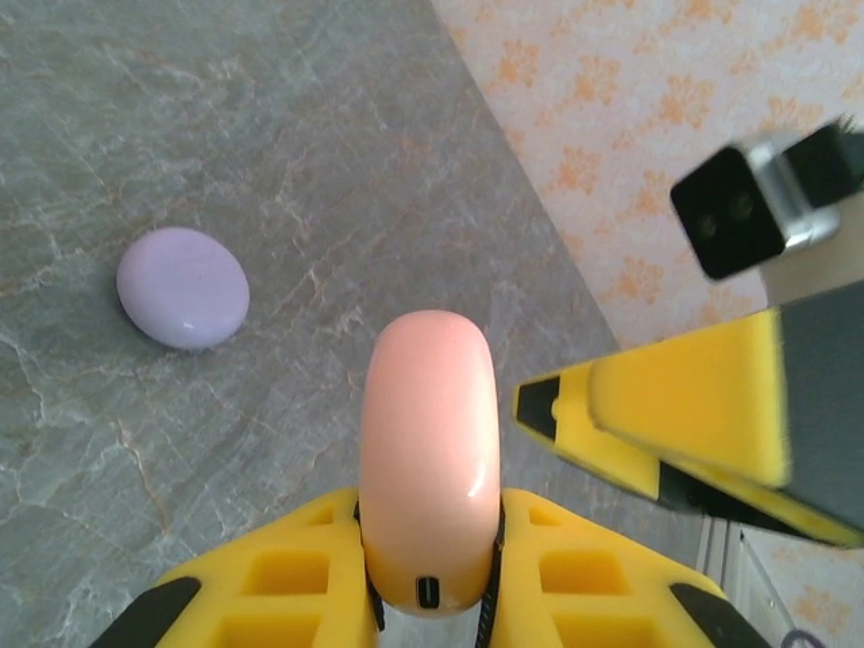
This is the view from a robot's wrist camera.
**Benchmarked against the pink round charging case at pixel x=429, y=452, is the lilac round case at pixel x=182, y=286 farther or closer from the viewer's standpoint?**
farther

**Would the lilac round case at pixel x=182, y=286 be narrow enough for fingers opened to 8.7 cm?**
Yes.

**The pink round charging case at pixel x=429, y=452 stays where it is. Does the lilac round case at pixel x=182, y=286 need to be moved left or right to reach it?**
right

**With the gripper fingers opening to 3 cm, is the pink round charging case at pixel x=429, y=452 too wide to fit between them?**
No.

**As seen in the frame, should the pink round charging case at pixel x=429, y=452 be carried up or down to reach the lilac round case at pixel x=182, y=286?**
up

